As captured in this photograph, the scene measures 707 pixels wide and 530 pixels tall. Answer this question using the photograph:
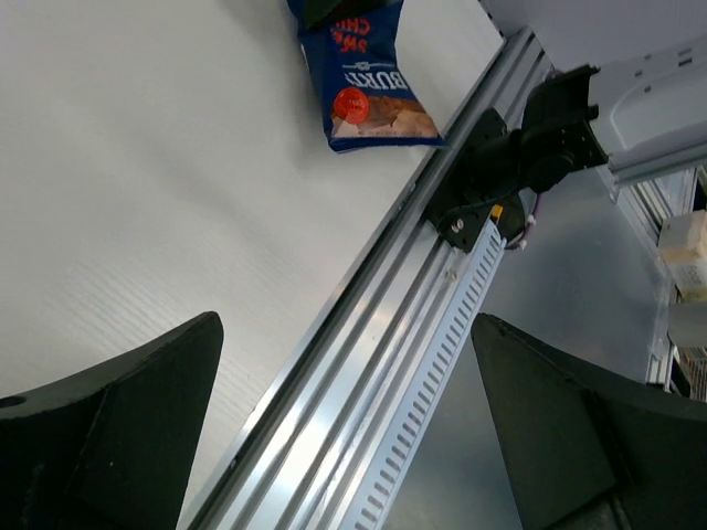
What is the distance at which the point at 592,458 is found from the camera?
3.04 inches

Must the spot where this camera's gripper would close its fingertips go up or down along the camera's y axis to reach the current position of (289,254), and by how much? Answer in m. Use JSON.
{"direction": "up", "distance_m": 0.031}

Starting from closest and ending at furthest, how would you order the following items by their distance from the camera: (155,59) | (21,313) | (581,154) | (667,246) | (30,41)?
(21,313), (30,41), (155,59), (581,154), (667,246)

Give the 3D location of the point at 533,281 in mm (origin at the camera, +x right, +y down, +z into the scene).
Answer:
(226, 15, 545)

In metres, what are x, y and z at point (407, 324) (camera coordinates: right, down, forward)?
(0.049, 0.052, 0.409)

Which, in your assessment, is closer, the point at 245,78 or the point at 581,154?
the point at 245,78

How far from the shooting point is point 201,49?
1.083ft

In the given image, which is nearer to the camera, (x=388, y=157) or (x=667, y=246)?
(x=388, y=157)

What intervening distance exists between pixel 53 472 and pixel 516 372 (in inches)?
3.94

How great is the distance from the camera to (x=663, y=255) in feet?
2.628

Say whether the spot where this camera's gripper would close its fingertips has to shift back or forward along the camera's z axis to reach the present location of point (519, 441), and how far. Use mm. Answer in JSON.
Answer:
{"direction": "back", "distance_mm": 39}

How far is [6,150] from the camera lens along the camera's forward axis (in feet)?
0.817

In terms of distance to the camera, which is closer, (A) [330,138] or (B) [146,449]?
(B) [146,449]

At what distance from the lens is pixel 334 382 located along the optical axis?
1.157ft

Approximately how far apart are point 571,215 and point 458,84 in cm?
26.5

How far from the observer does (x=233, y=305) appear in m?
0.314

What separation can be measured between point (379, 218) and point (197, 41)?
20.9cm

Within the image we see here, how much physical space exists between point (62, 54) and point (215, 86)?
0.099 m

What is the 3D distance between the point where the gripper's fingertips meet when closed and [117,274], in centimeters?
19.5

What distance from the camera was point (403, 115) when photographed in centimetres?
39.5

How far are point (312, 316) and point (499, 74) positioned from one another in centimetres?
44.4

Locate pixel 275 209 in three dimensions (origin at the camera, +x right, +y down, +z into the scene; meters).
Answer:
(-0.064, -0.048, 0.346)

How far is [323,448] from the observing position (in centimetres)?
33.7

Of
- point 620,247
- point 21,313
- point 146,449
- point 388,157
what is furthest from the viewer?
point 620,247

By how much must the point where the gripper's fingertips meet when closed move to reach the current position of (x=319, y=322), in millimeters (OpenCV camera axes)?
(-27, 25, 206)

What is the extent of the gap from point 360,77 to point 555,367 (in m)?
0.345

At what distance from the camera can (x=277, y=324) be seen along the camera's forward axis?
332 mm
